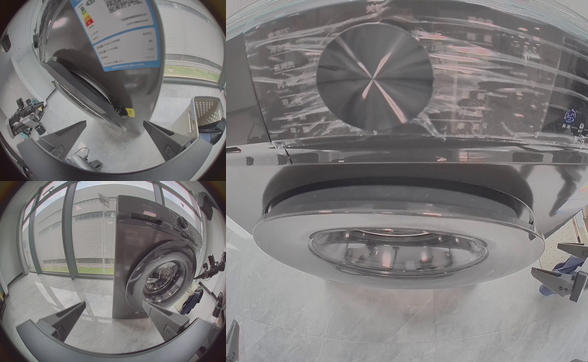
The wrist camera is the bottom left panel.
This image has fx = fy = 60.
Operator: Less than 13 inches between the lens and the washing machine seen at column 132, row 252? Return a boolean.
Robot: True
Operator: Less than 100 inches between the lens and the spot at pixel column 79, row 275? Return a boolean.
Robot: True
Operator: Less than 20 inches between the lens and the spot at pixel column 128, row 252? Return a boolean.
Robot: True
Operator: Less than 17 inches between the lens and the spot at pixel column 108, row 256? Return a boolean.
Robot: False
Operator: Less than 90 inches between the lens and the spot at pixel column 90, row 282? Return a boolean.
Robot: True
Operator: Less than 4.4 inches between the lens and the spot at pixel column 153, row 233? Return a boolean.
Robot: False
